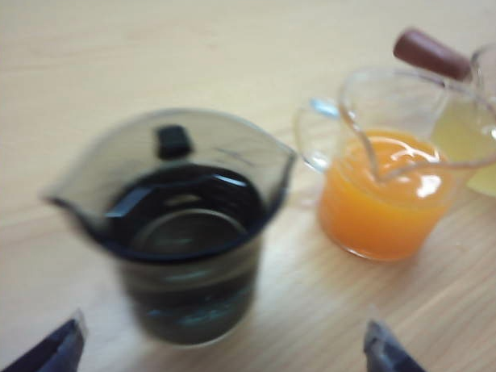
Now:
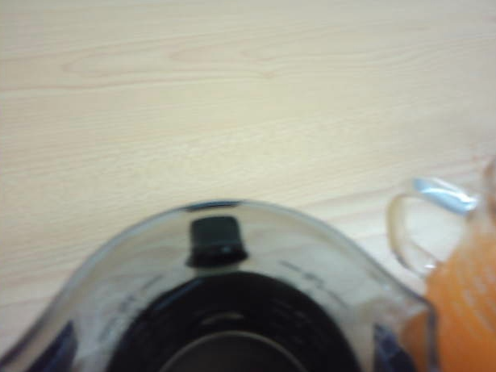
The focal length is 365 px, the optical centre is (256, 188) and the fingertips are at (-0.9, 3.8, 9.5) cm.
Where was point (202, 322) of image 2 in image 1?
[169, 203]
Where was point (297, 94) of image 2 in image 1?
[234, 59]
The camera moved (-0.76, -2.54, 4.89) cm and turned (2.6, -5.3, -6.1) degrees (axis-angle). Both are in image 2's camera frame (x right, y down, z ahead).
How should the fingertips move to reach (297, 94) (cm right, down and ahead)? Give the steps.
Same point in image 1: (234, 59)
Lens distortion: small
Without the rotation = (234, 59) rotated by (-2.6, 5.3, 6.1) degrees = (281, 77)
Disparity in y = 77 − 94 = -17 px
Pixels from centre = 77 − 188 = -111 px
Depth = (focal length × move down − pixels from centre × move ahead) / disparity = (365 × (-2.54) − (-111) × 4.89) / (-17) = (-927.1 − (-542.79)) / (-17) = -384.31 / (-17) = 22.6 cm
Right of the camera = (x − centre x) × depth / focal length = (297 − 256) × 22.6 / 365 = 2.5 cm
Down from the camera = (y − centre y) × depth / focal length = (94 − 188) × 22.6 / 365 = -5.8 cm
Offset = (right, down, depth) − fingertips = (2.5, -5.8, 22.6) − (-0.9, 3.8, 9.5) = (3.4, -9.6, 13.1) cm
Would the fingertips close on that exact spot? no
